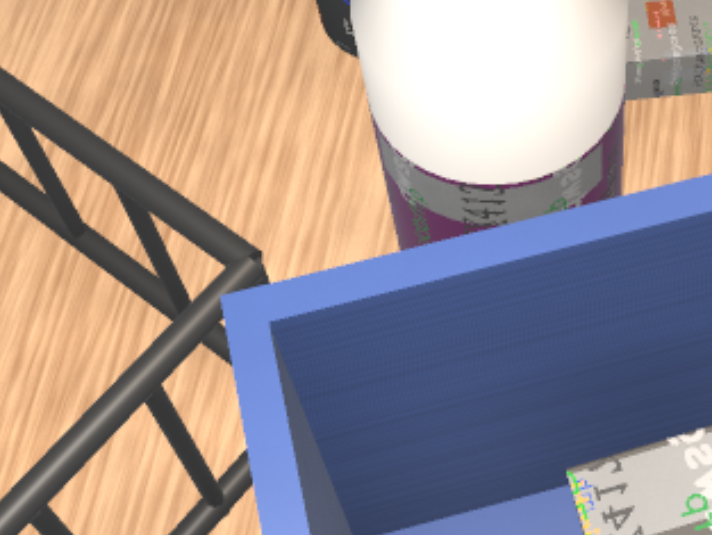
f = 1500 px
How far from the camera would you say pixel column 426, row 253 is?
About 38.5 centimeters.
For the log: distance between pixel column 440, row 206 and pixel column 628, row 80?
About 18.6 centimeters.
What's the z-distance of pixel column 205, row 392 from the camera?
About 56.5 centimeters.
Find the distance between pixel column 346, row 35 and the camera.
About 61.3 centimeters.
